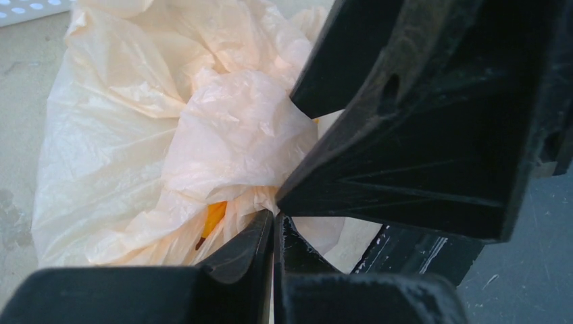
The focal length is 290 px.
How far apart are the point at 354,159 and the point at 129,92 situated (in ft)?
0.43

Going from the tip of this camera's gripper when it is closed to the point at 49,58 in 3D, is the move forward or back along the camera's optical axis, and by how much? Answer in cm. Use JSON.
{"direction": "forward", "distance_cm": 12.2}

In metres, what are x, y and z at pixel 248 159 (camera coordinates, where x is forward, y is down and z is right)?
(0.113, -0.002, -0.016)

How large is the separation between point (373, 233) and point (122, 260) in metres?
0.26

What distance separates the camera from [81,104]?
15.3 centimetres

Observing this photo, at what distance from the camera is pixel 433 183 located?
0.08 metres

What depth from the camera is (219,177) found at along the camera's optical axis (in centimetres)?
10.9

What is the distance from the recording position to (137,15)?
0.15 m

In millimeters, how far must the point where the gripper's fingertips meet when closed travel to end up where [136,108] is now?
93

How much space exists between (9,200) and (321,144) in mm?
329

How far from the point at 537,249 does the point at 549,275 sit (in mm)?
36

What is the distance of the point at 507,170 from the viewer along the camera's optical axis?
0.07 metres

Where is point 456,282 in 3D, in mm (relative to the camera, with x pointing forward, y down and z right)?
(327, 134, 188)

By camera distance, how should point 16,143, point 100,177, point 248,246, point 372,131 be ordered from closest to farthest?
point 372,131 → point 248,246 → point 100,177 → point 16,143

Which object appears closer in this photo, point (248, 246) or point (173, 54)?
point (248, 246)

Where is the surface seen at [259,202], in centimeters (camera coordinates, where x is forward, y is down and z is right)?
(12.3, 1.6, -1.3)

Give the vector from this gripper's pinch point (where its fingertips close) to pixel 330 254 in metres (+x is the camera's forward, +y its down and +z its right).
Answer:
(0.167, 0.074, 0.051)

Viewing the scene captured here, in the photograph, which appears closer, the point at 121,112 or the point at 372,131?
the point at 372,131

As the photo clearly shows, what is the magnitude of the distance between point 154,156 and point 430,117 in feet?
0.45

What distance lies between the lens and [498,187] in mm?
74

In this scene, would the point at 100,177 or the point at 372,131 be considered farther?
the point at 100,177

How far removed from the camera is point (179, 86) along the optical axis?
0.530 ft

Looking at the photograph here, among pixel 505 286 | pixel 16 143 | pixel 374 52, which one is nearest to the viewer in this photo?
pixel 374 52

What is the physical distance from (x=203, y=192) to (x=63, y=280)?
3.14 inches

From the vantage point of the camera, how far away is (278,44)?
0.17 meters

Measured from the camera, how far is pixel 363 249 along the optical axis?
0.32 meters

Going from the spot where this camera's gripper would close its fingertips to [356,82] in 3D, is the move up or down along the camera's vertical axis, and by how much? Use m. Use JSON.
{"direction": "up", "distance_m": 0.063}
